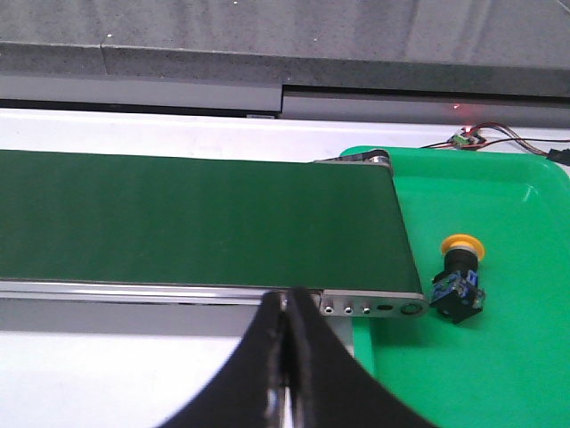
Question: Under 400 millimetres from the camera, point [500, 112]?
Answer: no

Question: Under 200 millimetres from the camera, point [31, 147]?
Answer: no

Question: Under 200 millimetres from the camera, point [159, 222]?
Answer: no

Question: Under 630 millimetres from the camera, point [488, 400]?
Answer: yes

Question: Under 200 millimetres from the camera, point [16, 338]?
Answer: no

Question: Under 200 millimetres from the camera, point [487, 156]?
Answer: no

